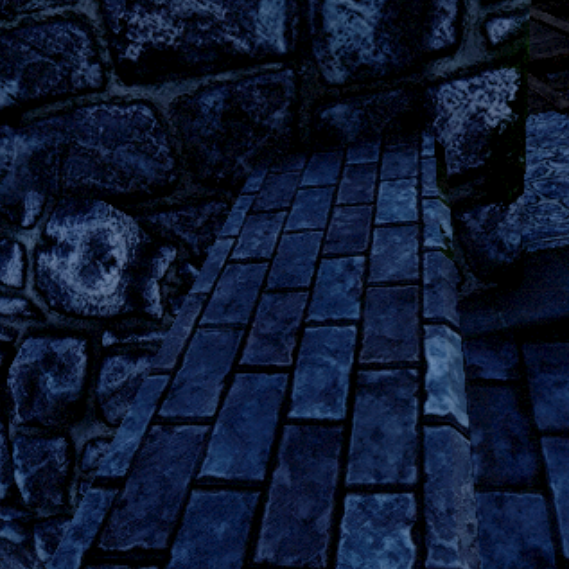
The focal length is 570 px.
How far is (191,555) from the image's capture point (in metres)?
1.36

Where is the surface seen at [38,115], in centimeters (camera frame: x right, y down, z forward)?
(-120, -84, 276)

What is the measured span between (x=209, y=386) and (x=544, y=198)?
3081 mm

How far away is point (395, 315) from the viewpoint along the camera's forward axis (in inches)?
72.9

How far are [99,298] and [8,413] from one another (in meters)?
0.89

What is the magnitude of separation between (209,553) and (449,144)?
2168 millimetres

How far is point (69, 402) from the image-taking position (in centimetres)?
320

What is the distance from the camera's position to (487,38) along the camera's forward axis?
248 centimetres

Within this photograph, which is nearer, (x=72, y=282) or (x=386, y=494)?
(x=386, y=494)

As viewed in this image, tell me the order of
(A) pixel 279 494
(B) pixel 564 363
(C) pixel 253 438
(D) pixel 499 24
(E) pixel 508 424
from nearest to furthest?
(A) pixel 279 494
(C) pixel 253 438
(D) pixel 499 24
(E) pixel 508 424
(B) pixel 564 363

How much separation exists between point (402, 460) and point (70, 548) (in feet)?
2.68

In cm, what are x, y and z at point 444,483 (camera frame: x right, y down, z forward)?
(37, 45, 137)

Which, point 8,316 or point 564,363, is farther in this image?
point 8,316

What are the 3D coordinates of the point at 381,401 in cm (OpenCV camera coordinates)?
(27, 31, 159)

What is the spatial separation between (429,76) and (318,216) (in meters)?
0.95

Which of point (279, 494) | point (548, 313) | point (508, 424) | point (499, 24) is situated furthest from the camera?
point (548, 313)

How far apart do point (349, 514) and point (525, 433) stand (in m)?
1.58

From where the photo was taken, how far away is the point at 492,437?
2.64 meters

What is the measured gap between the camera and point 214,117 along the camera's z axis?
2824 mm

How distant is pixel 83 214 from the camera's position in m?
3.02

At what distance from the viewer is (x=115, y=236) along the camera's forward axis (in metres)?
3.05

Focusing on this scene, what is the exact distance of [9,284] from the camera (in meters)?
3.04
